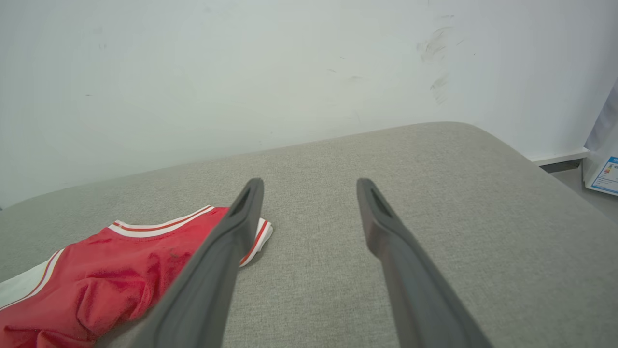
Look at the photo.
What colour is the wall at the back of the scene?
White
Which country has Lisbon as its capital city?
Portugal
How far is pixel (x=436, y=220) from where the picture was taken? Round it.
26 cm
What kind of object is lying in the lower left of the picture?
A crumpled garment
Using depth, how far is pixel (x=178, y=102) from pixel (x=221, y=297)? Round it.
62 cm
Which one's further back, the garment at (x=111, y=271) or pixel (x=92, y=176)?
pixel (x=92, y=176)
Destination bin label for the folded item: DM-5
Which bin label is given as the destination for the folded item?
The folded item should go to the bin labelled DM-5.
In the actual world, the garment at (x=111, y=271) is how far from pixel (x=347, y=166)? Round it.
31 cm
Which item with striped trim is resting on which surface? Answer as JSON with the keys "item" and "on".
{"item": "red garment", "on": "grey fabric-like surface"}
